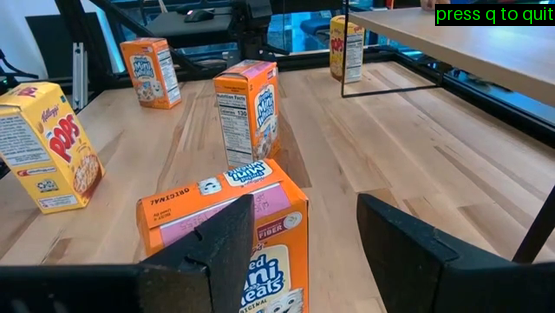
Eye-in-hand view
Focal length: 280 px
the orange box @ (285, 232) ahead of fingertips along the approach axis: 16 millimetres
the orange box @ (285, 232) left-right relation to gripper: Left
